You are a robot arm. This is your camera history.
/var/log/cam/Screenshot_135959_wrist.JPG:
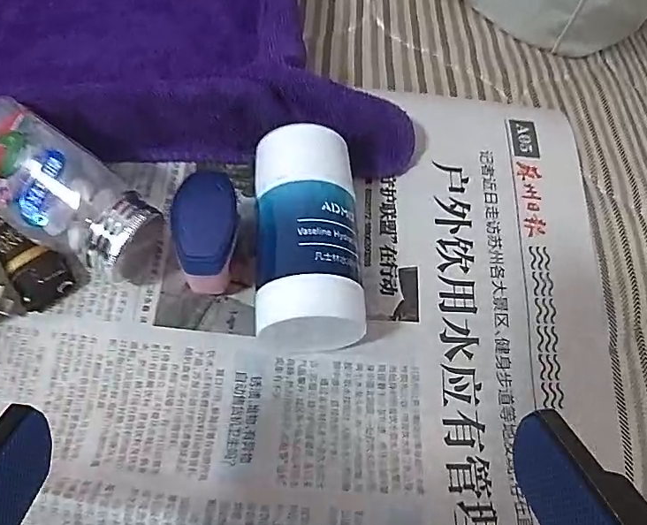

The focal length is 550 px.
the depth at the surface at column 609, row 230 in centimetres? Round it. 23 centimetres
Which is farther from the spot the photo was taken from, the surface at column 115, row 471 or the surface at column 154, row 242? the surface at column 154, row 242
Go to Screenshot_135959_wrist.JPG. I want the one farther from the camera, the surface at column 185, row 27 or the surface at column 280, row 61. the surface at column 185, row 27
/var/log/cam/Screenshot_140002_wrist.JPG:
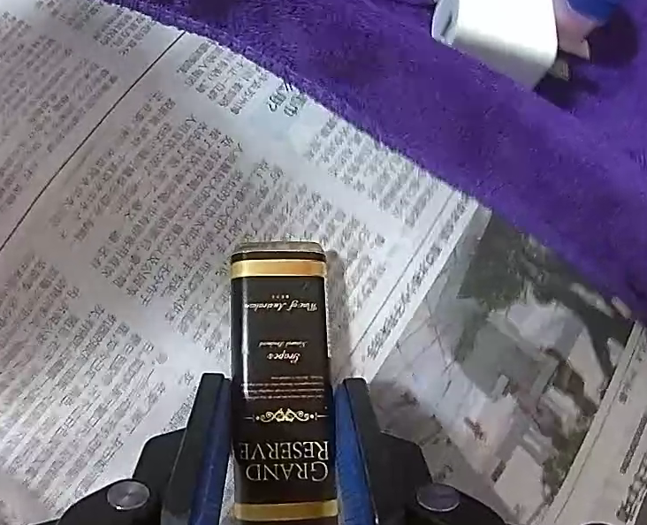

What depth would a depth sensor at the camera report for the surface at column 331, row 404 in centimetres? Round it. 12 centimetres
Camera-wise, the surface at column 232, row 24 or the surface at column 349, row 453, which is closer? the surface at column 349, row 453
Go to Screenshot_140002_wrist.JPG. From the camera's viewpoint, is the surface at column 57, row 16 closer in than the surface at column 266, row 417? no
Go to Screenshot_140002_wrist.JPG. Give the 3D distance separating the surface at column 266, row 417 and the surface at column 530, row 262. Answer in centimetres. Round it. 8 centimetres
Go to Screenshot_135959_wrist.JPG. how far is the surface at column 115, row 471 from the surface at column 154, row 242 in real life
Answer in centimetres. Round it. 8 centimetres
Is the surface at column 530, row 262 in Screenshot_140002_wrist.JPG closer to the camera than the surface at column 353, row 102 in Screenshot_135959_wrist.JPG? yes
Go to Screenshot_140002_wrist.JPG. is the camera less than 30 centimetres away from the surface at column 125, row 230 yes
